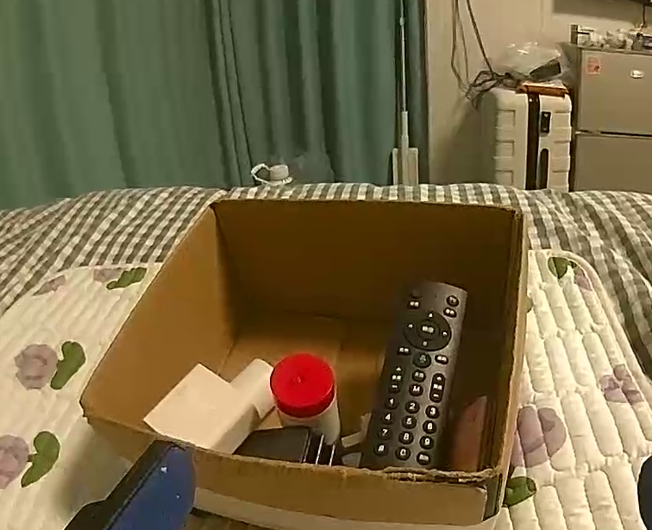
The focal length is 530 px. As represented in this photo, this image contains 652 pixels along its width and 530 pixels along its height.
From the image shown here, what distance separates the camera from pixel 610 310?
0.378 m

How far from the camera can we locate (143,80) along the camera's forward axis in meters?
1.703

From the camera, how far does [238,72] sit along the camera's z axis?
2.244 m

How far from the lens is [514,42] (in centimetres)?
191.2

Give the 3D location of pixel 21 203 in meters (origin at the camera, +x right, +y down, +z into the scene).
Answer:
(-0.808, -0.168, 1.234)

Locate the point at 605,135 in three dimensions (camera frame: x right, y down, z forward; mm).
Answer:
(946, -465, 1618)

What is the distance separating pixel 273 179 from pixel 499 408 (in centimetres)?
153.0

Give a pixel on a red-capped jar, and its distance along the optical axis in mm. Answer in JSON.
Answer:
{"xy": [303, 388], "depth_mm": 287}

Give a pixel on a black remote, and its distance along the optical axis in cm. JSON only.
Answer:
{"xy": [420, 374], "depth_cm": 29.6}

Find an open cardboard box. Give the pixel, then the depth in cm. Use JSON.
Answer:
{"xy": [333, 490], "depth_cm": 21.9}

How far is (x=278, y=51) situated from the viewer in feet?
7.216

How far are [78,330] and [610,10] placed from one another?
2139 mm

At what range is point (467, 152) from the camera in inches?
85.26

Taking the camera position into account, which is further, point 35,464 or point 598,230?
point 598,230

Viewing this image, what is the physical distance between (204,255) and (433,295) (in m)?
0.165

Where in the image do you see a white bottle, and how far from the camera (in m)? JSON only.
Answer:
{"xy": [210, 404], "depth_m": 0.292}

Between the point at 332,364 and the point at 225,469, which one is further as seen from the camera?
the point at 332,364

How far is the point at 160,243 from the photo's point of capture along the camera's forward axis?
0.573 m

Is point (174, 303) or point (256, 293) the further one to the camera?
point (256, 293)

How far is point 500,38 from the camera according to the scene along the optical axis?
1923 mm

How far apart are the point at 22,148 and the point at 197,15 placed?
1.167 meters
